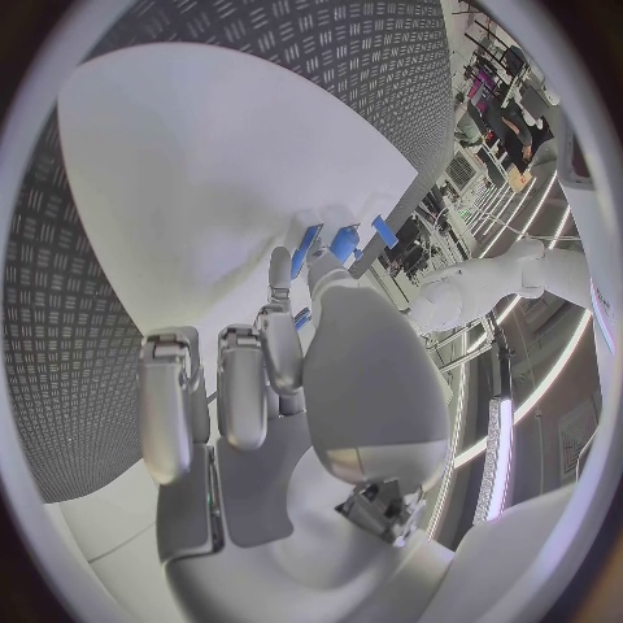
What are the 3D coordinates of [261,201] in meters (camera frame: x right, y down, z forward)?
(-0.024, -0.049, 0.088)

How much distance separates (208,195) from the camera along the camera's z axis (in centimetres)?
6.3

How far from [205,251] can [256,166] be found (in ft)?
0.14

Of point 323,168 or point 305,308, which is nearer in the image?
point 323,168

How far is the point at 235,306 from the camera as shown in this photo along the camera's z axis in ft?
0.49

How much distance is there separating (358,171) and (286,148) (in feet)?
0.28

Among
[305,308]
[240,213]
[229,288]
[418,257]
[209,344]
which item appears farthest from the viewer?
[418,257]

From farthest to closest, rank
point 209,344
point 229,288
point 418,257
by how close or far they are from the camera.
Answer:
1. point 418,257
2. point 209,344
3. point 229,288

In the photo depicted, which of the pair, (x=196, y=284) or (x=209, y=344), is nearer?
(x=196, y=284)

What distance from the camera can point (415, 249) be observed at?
5.535 feet

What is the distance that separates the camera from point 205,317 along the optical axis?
0.12 metres

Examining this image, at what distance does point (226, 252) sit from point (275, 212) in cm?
3.6

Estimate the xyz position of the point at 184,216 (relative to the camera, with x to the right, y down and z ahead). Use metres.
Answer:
(-0.052, -0.033, 0.061)

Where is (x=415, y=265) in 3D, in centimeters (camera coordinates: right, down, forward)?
(126.4, -41.8, 173.5)

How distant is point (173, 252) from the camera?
6.7 centimetres

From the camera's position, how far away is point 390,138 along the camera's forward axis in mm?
121

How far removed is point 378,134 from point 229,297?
0.16m

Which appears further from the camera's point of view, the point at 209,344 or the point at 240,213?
the point at 209,344

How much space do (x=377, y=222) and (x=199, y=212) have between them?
240 mm

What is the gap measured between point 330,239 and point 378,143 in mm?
83

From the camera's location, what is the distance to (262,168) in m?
0.07

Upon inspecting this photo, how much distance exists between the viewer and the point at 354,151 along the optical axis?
10.7 cm

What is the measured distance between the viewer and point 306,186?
104 mm
